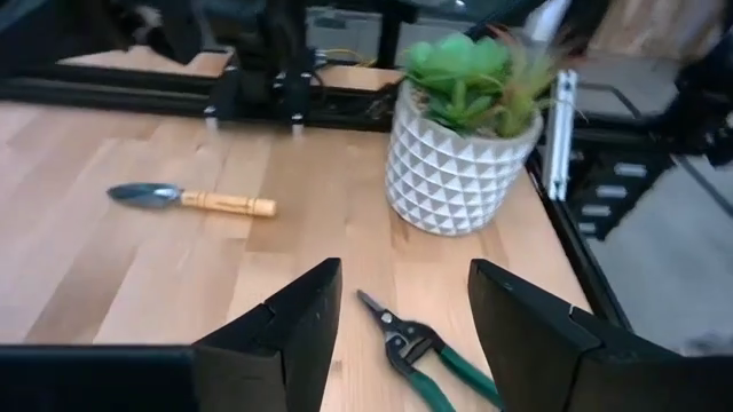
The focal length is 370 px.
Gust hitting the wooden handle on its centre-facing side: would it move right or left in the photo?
Left
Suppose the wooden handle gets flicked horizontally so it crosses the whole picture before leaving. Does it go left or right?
Right
